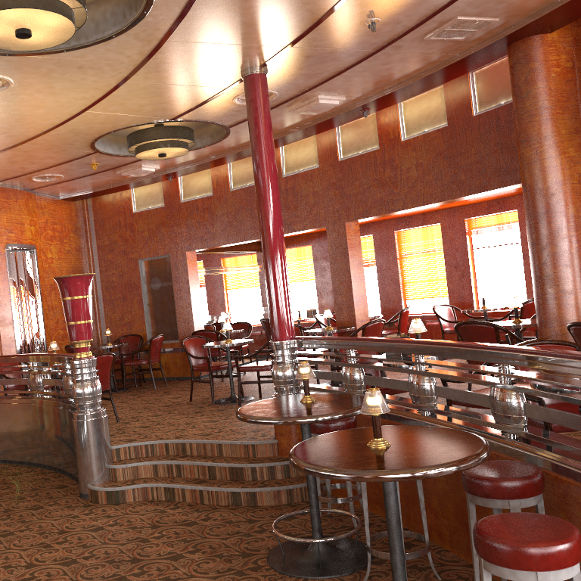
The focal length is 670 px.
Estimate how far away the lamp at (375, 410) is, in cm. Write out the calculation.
Endpoints: (375, 387), (374, 450)
Real size ≈ 27.8 cm
Size in pixels = √((375 - 374)² + (450 - 387)²) = 63 px
Distance = focal length × real size / size in pixels = 670 × 27.8 / 63 = 295.7 cm
